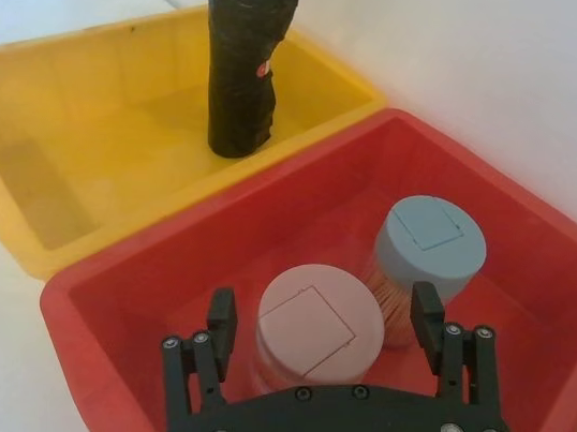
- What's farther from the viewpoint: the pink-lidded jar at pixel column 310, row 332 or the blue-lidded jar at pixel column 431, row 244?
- the blue-lidded jar
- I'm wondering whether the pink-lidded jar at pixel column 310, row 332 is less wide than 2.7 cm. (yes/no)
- no
